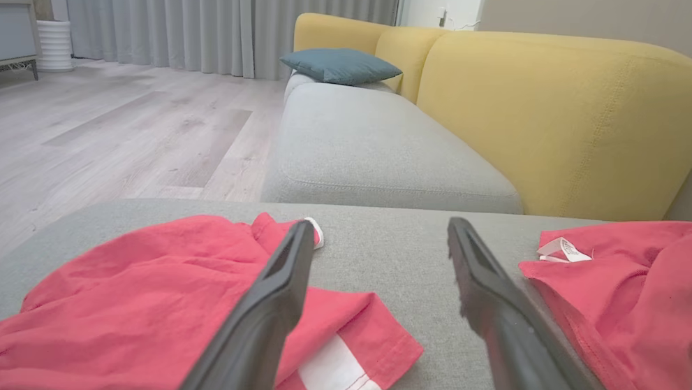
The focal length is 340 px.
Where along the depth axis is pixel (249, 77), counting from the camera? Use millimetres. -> 3548 millimetres
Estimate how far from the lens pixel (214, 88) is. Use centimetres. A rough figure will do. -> 289 centimetres
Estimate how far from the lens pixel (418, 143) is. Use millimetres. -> 839 millimetres
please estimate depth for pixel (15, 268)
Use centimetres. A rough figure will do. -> 34 centimetres
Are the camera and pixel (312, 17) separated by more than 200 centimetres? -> yes
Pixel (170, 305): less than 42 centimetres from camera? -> yes
